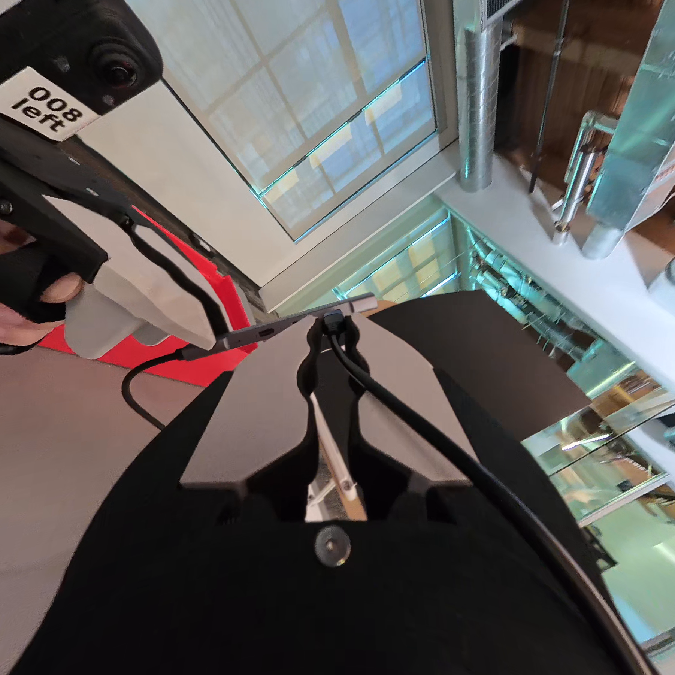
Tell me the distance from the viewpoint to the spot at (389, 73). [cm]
275.2 centimeters.

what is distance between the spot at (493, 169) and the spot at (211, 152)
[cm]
289.3 centimeters.

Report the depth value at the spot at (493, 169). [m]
3.302 meters.

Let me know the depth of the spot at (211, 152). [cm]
254.2 centimeters.

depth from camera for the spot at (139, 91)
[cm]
16.6 centimeters.

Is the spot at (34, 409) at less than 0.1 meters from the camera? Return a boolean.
False

